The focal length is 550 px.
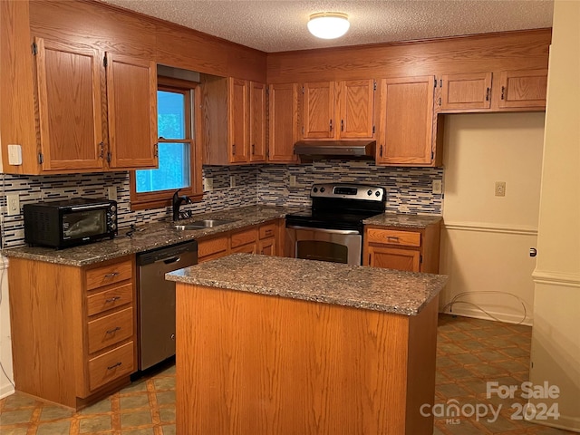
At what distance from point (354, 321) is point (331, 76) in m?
3.15

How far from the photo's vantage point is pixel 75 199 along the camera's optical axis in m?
3.42

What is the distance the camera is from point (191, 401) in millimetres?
2504

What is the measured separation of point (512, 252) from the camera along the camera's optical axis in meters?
4.60

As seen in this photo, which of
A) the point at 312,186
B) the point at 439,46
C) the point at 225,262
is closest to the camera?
the point at 225,262

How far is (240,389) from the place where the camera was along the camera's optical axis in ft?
7.83

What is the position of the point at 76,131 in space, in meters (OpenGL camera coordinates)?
(-1.23, 0.49, -3.17)

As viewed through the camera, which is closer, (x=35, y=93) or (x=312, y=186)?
(x=35, y=93)

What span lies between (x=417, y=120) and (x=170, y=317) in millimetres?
2490

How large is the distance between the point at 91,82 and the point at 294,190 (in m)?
2.58

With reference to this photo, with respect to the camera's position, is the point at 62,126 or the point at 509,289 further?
the point at 509,289

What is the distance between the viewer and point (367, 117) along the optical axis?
15.4 feet

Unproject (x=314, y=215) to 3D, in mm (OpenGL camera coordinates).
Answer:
(223, 20, -4930)

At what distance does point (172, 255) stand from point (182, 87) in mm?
1621

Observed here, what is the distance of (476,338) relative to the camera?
4262mm

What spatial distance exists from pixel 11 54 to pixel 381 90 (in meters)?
2.81

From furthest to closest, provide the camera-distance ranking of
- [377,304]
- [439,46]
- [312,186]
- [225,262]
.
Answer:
[312,186] > [439,46] > [225,262] > [377,304]

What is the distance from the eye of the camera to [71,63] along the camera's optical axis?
310 centimetres

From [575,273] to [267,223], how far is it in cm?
254

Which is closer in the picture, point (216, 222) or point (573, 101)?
point (573, 101)

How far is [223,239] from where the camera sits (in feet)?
13.6

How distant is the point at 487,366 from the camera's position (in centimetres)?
372

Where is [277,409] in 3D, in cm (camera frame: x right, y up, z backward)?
(-5, -80, -231)
